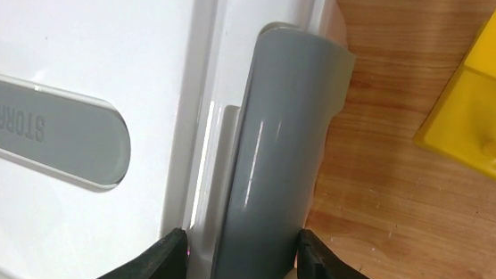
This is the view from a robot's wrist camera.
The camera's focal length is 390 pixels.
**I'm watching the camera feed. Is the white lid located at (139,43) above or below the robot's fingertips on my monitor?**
Above.

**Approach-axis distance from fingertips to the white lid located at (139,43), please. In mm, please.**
47 mm.

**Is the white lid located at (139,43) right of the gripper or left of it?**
Left.

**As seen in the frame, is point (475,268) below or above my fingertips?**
Below.

